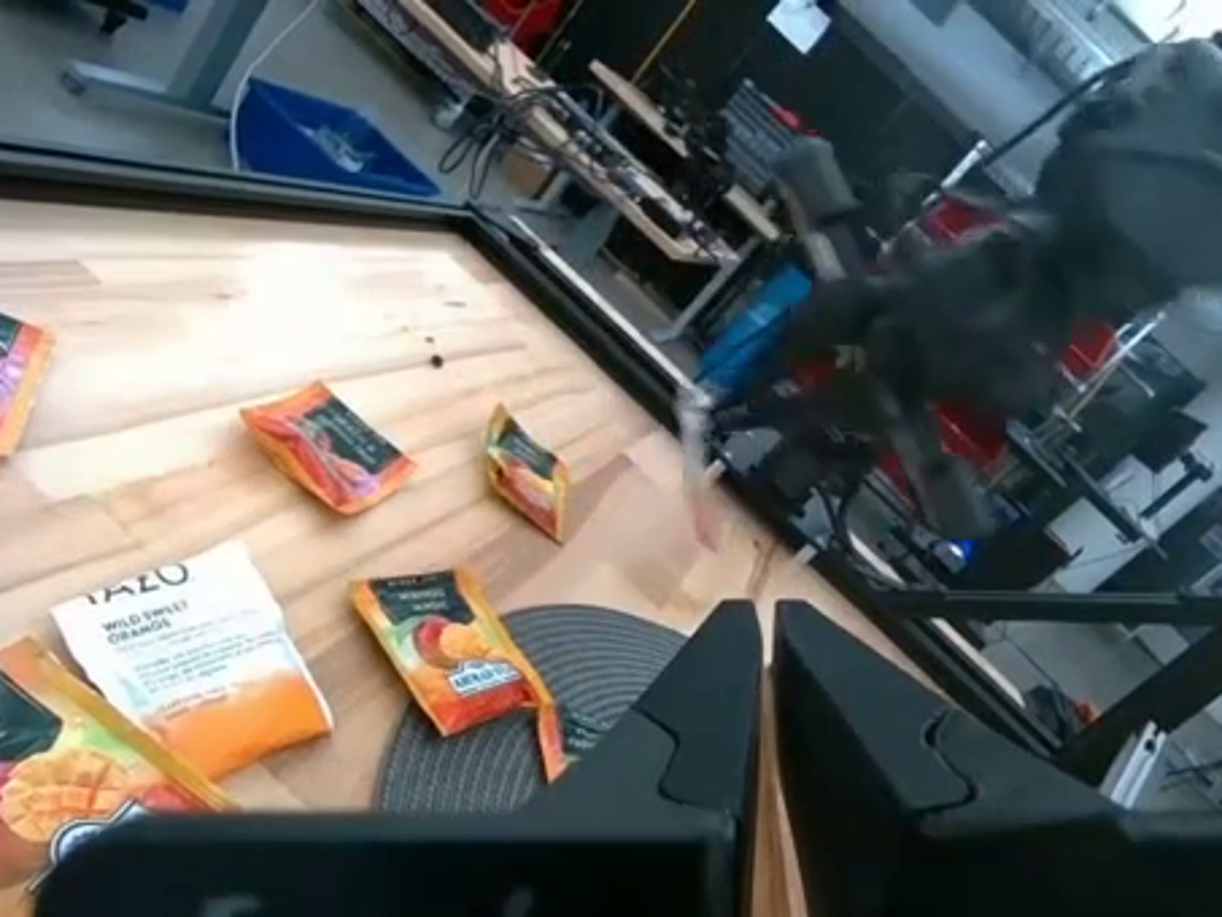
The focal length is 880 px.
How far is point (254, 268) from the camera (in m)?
0.48
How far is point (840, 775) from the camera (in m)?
0.08
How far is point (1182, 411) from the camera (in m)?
4.41
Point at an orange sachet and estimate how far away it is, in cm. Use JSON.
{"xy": [333, 454], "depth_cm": 40.4}
